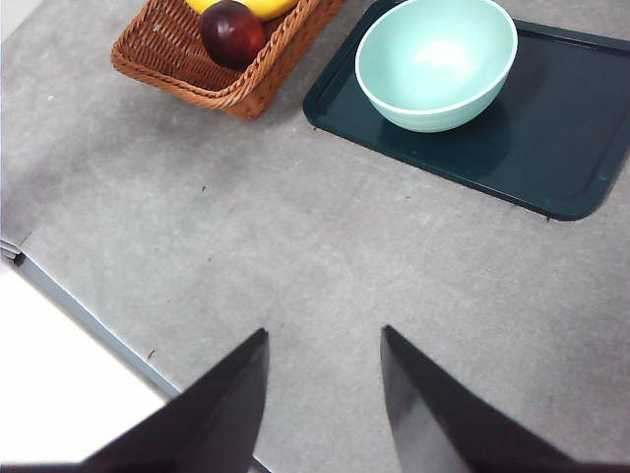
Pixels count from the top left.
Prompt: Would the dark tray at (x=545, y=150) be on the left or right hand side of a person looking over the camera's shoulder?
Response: right

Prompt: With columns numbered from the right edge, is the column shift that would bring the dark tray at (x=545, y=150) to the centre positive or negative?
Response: positive

